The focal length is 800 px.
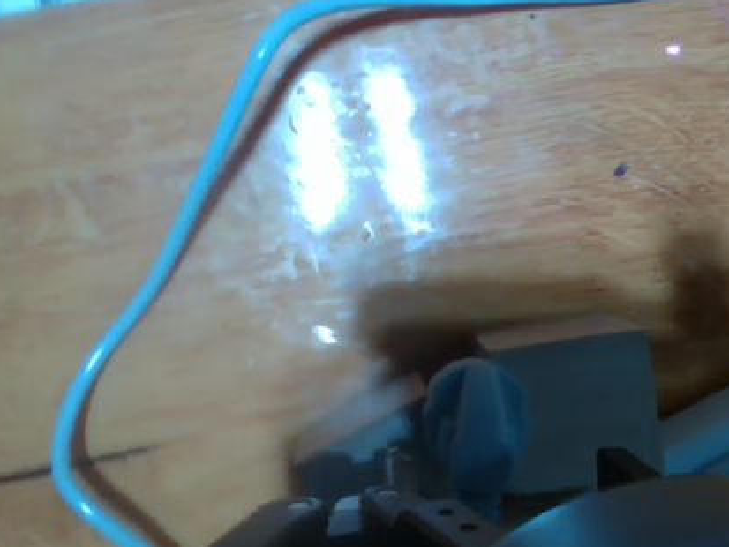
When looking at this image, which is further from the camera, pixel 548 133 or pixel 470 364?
pixel 548 133

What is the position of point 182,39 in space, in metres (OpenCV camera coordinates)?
(-0.066, -0.085, 0.295)

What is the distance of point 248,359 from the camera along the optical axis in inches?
11.86

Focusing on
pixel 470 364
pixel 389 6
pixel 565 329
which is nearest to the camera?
pixel 470 364

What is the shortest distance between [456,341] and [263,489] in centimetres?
9.3

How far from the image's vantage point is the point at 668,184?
297 millimetres

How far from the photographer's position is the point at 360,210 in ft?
0.978

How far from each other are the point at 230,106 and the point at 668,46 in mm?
161

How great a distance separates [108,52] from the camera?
295 millimetres

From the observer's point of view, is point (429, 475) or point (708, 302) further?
point (708, 302)

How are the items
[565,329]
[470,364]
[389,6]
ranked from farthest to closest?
[389,6]
[565,329]
[470,364]

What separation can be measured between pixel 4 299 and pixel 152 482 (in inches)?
3.48

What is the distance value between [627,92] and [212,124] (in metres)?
0.153

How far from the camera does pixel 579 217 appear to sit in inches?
11.73

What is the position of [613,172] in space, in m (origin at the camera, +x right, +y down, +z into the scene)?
(0.092, -0.038, 0.297)

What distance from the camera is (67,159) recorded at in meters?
0.297

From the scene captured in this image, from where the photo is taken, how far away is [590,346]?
250 millimetres

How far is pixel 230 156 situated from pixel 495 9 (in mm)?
111

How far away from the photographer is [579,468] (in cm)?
25.4

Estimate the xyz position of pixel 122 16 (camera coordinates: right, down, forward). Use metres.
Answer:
(-0.088, -0.093, 0.294)

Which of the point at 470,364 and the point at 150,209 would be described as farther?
the point at 150,209

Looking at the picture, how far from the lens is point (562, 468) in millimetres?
254

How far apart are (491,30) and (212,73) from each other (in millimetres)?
103
